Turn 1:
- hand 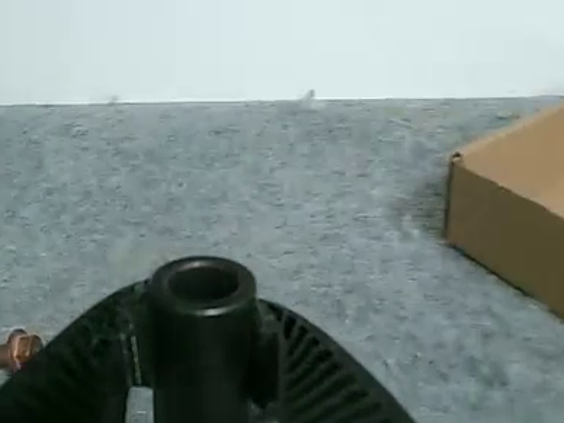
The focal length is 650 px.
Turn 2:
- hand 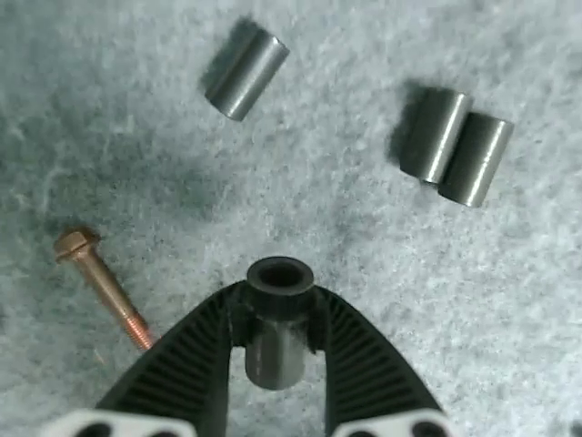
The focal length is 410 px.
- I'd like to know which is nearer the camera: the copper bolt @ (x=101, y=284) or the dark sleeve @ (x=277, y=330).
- the dark sleeve
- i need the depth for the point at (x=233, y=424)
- 21.7 centimeters
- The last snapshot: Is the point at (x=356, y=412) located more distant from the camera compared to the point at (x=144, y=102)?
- no
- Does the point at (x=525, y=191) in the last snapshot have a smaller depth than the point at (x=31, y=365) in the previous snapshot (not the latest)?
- no
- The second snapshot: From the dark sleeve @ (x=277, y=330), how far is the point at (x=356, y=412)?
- 3.3 centimeters
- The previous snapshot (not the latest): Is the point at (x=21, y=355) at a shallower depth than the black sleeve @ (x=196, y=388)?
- no
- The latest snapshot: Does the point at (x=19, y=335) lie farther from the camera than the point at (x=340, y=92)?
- yes
